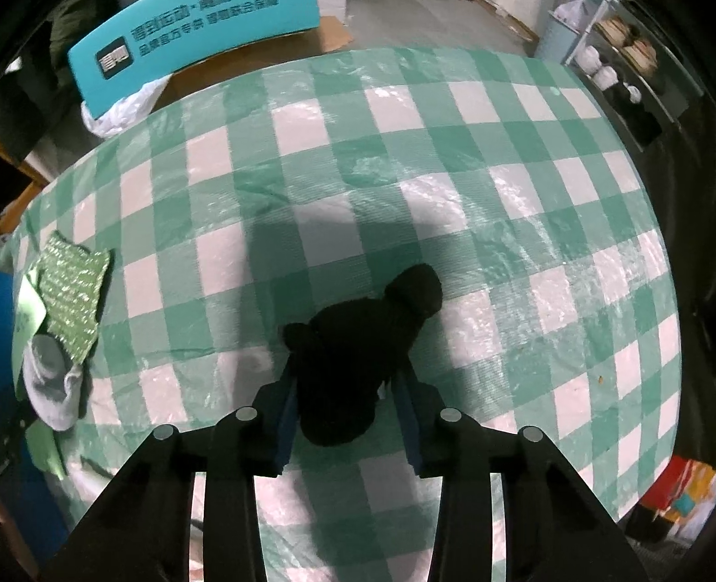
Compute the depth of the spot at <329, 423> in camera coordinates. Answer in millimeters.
From where the picture was taken, the spot at <329, 423> is about 104 millimeters away.

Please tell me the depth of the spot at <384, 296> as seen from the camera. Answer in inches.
The camera is separated from the spot at <384, 296> by 4.8 inches.

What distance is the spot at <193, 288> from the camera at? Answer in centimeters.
The spot at <193, 288> has a depth from the camera of 13.7 centimeters.

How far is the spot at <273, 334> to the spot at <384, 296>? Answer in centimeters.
As the crow flies, the spot at <273, 334> to the spot at <384, 296> is 5.9 centimeters.

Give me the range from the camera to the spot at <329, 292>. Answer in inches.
Measured from the camera, the spot at <329, 292> is 5.5 inches away.

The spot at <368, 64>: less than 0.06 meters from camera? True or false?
false

